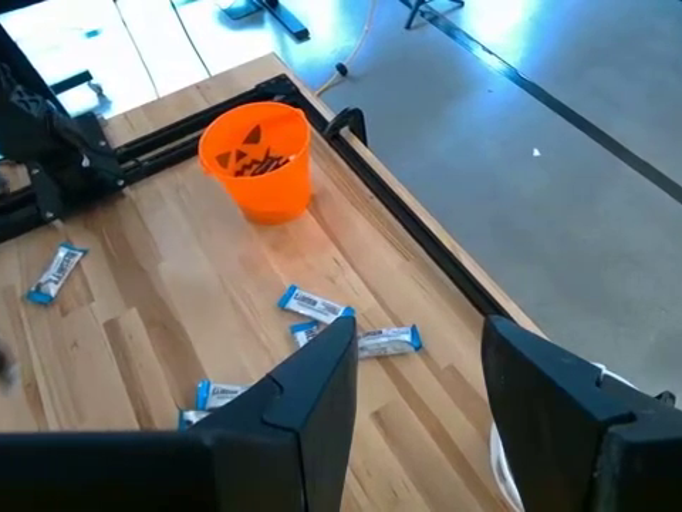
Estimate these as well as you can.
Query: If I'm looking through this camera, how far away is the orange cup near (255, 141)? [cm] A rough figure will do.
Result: About 68 cm from the camera.
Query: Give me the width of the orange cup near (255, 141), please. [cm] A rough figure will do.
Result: The orange cup near (255, 141): about 14 cm.
